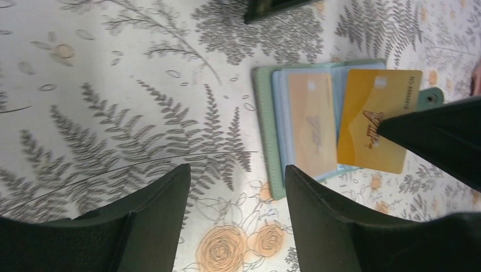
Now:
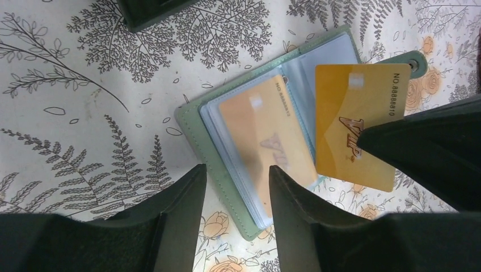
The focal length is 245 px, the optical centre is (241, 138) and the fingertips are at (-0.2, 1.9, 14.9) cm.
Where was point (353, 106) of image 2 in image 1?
[375, 101]
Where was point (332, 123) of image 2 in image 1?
[356, 115]
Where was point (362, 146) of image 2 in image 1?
[380, 132]
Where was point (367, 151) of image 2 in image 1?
[385, 136]
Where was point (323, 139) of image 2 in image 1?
[347, 130]
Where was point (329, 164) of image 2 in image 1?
[349, 153]
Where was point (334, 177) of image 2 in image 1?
[352, 164]
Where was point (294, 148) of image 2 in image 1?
[326, 133]
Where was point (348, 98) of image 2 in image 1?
[372, 95]
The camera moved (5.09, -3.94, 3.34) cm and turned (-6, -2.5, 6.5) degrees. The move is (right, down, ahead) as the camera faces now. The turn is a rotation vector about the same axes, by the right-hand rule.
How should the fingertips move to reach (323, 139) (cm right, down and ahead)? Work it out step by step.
In image 1: (347, 130)
Lens distortion: small
Corrected for the turn = (347, 130) rotated by (6, 2.5, -6.5) degrees = (358, 91)
Parallax in y = 91 − 139 = -48 px
Pixels from centre = 91 − 138 = -47 px
Depth = (focal length × move down − pixels from centre × move ahead) / parallax = (245 × (-3.94) − (-47) × 3.34) / (-48) = (-965.3 − (-156.98)) / (-48) = -808.32 / (-48) = 16.8 cm
Right of the camera = (x − centre x) × depth / focal length = (323 − 241) × 16.8 / 245 = 5.6 cm
Down from the camera = (y − centre y) × depth / focal length = (139 − 138) × 16.8 / 245 = 0.1 cm
From the fingertips = (right, down, depth) − fingertips = (5.6, 0.1, 16.8) − (-0.2, 1.9, 14.9) = (5.8, -1.8, 1.9) cm
Between the fingers? no
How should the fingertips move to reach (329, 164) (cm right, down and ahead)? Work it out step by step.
In image 1: (349, 153)
Lens distortion: small
Corrected for the turn = (349, 153) rotated by (6, 2.5, -6.5) degrees = (362, 114)
Parallax in y = 114 − 164 = -50 px
Pixels from centre = 114 − 138 = -24 px
Depth = (focal length × move down − pixels from centre × move ahead) / parallax = (245 × (-3.94) − (-24) × 3.34) / (-50) = (-965.3 − (-80.16)) / (-50) = -885.14 / (-50) = 17.7 cm
Right of the camera = (x − centre x) × depth / focal length = (329 − 241) × 17.7 / 245 = 6.4 cm
Down from the camera = (y − centre y) × depth / focal length = (164 − 138) × 17.7 / 245 = 1.9 cm
From the fingertips = (right, down, depth) − fingertips = (6.4, 1.9, 17.7) − (-0.2, 1.9, 14.9) = (6.6, 0.0, 2.8) cm
Between the fingers? no
